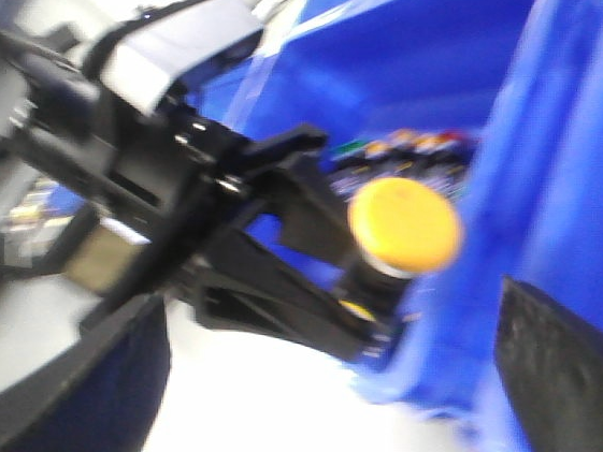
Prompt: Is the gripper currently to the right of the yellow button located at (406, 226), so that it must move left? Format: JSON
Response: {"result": false}

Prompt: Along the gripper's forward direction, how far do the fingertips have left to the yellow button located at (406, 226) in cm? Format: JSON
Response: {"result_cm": 6.5}

